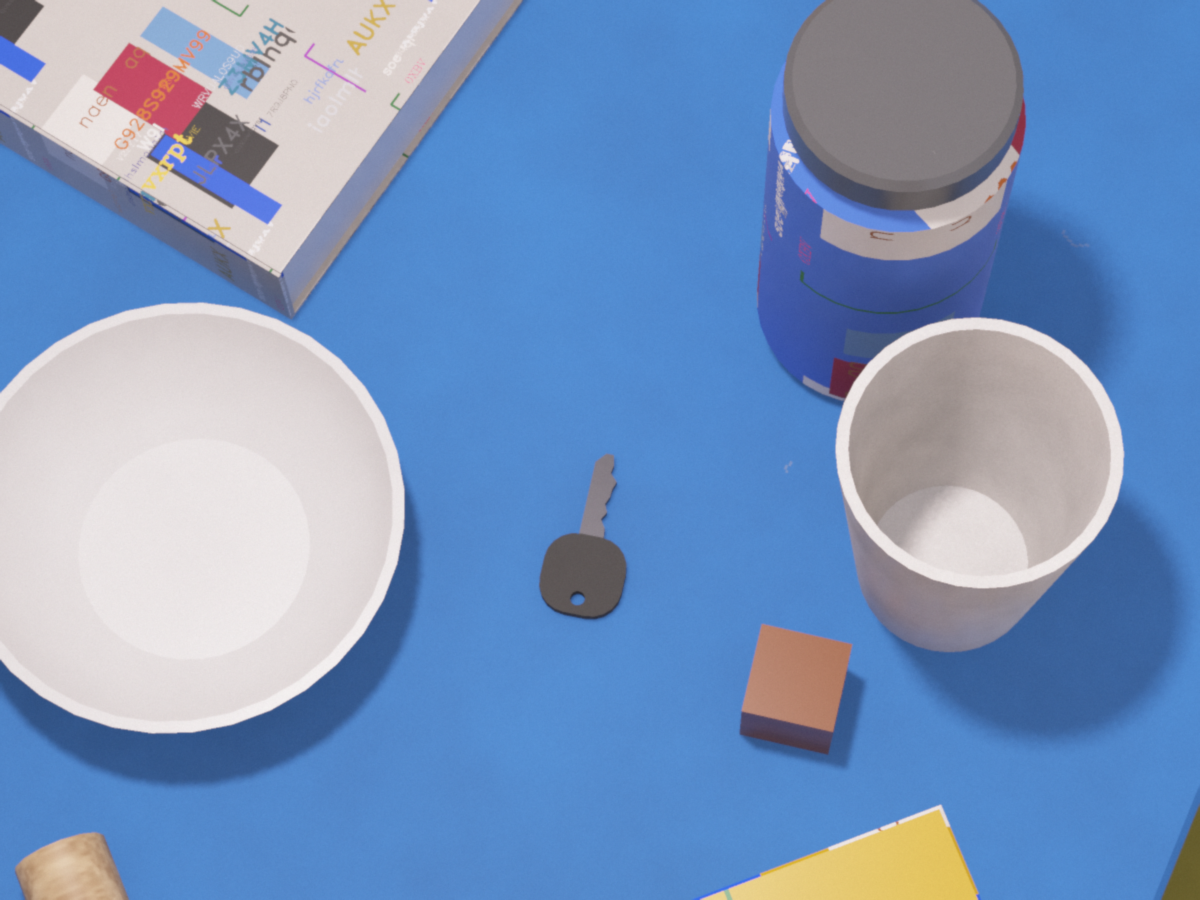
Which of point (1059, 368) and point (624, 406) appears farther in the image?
point (624, 406)

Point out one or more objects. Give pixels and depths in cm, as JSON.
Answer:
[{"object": "cube", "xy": [794, 689], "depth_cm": 82.6}, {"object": "jar", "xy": [884, 179], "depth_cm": 74.3}]

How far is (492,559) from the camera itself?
86.5cm

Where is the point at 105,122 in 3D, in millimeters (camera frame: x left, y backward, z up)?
(138, -876, 91)

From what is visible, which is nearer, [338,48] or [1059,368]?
[1059,368]

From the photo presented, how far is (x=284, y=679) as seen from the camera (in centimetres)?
83.2

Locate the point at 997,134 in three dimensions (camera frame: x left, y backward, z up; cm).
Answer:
(-9.4, -74.7, 7.5)

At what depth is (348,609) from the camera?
0.84 metres

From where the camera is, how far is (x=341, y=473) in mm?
860

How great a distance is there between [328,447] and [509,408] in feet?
0.17

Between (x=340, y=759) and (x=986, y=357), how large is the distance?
0.20 meters

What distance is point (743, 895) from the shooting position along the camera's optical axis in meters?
0.66

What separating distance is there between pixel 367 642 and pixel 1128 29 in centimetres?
28.5

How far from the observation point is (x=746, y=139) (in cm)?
90.7

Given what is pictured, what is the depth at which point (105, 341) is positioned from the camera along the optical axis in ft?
2.81

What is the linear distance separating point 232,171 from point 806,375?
6.64 inches

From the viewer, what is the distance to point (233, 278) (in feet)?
2.92
